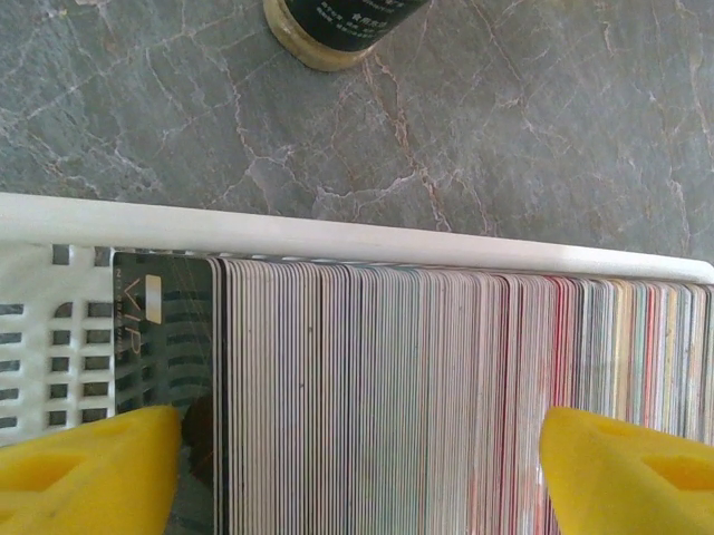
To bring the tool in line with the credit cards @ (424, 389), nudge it right.
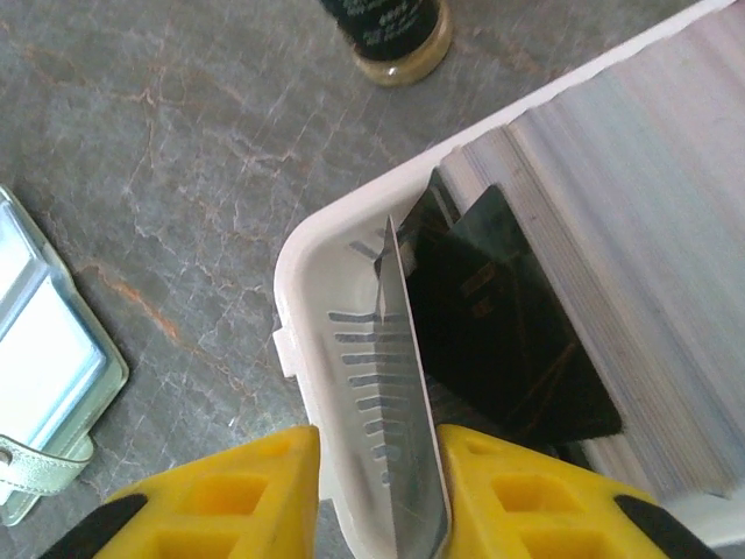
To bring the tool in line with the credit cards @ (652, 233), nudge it right.
